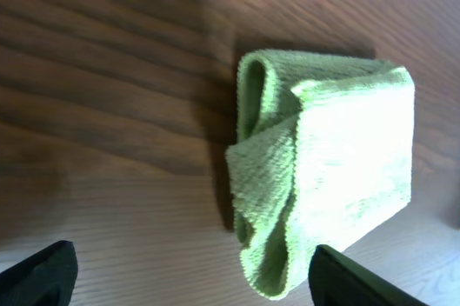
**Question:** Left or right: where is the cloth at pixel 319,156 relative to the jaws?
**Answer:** The cloth at pixel 319,156 lies to the gripper's right.

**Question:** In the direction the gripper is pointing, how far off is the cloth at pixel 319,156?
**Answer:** Counting only the direction the gripper points, the cloth at pixel 319,156 is ahead of the jaw tips by 0.046 m.

